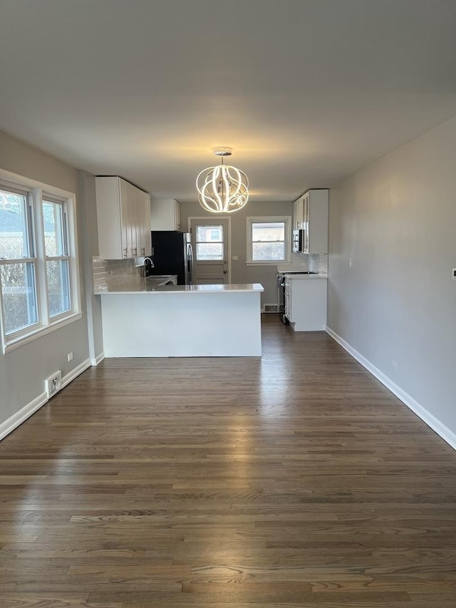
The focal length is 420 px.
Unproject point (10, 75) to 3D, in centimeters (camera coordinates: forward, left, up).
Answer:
(216, 112, 118)

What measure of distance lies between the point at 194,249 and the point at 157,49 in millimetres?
6840

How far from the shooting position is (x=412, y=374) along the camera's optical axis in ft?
11.9

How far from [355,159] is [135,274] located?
397 centimetres

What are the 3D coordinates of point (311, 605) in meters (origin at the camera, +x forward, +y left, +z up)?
(1.67, -0.33, -1.21)

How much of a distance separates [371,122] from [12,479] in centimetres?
342

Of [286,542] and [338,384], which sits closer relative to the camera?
[286,542]

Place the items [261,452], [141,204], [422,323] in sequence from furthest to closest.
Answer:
[141,204]
[422,323]
[261,452]

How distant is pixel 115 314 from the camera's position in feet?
17.7

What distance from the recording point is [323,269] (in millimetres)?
7035

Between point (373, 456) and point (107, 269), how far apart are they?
417cm

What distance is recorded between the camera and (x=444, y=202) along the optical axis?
3086mm

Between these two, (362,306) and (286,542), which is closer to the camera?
(286,542)

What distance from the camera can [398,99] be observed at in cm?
256

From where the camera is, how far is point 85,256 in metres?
4.91

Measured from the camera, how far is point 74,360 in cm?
465

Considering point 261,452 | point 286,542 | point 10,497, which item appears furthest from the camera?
point 261,452

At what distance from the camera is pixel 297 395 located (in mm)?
4012

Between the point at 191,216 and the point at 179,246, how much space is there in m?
1.42

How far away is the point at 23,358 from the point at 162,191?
400cm

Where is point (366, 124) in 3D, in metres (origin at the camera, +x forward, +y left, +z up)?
(3.08, -1.02, 1.33)

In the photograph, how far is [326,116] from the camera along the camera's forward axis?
9.46 feet

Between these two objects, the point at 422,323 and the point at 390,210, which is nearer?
the point at 422,323
